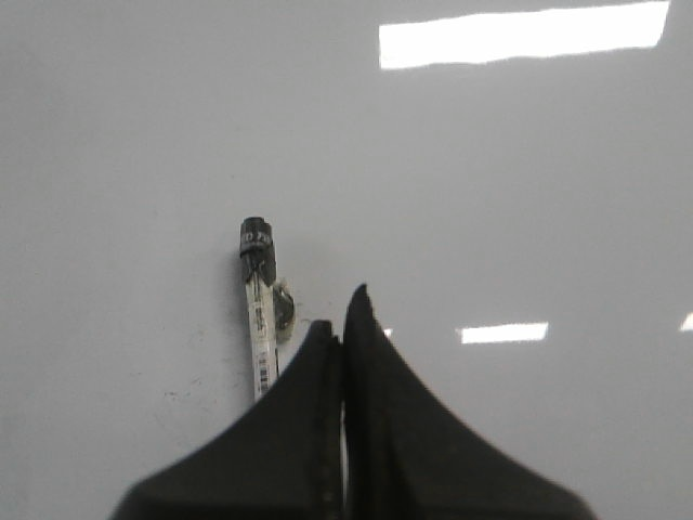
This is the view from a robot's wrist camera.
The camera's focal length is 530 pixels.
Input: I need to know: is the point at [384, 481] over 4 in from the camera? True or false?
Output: false
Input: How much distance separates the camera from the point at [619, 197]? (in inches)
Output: 14.5
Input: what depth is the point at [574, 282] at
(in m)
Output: 0.353
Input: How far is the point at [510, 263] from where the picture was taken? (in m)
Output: 0.357
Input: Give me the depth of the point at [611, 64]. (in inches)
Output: 15.5
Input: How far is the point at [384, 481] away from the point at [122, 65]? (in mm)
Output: 398
